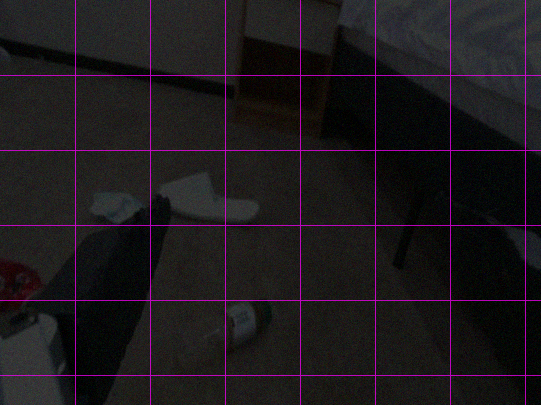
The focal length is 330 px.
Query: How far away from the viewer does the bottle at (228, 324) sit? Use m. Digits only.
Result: 0.54
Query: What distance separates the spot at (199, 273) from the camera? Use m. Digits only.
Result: 0.70
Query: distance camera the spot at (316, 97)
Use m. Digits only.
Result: 1.52
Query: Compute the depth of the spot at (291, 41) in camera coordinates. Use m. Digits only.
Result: 1.34
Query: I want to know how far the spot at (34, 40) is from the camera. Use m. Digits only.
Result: 1.54
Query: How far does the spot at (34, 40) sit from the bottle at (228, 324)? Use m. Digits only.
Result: 1.61
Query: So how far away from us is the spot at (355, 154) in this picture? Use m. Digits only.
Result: 1.43
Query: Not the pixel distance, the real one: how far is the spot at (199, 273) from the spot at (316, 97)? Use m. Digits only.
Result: 1.02
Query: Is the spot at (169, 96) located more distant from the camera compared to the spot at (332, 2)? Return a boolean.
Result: true
